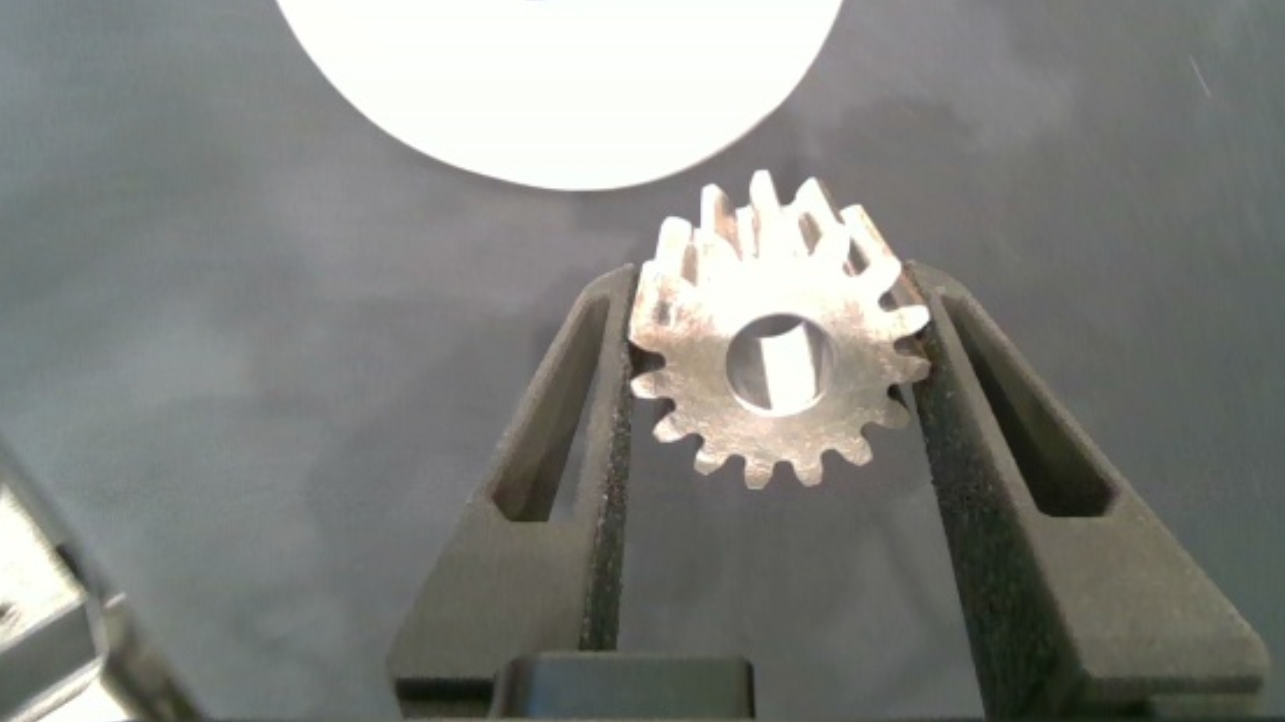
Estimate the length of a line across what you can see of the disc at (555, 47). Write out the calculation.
True size ≈ 13.0 cm
Edges: (303, 47), (820, 47)
Size in pixels = 820 - 303 = 517 px
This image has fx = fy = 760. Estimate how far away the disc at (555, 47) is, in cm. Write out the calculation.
Depth = focal length · true size / size in pixels = 760 · 13.0 / 517 = 19.1 cm
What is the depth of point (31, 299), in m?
0.220
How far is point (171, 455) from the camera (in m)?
0.227
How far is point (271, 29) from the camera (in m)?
0.200
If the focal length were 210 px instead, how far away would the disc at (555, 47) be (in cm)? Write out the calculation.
Depth = focal length · true size / size in pixels = 210 · 13.0 / 517 = 5.3 cm
